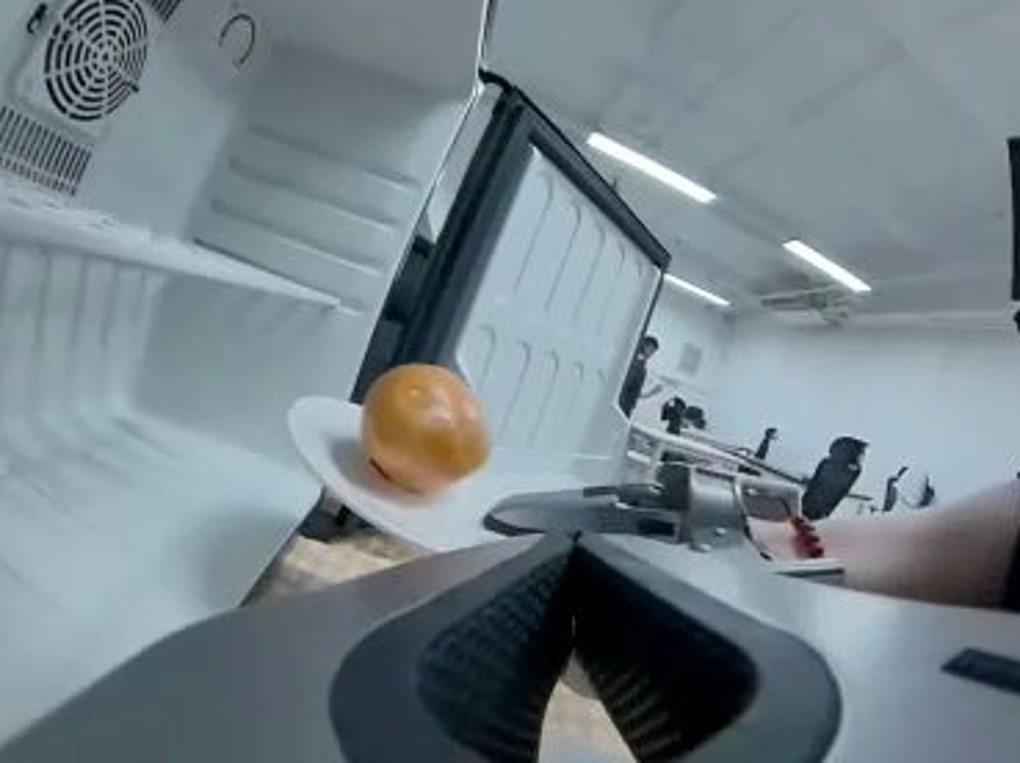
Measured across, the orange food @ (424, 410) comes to 6.6 cm.
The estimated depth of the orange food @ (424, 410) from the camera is 21.1 cm.
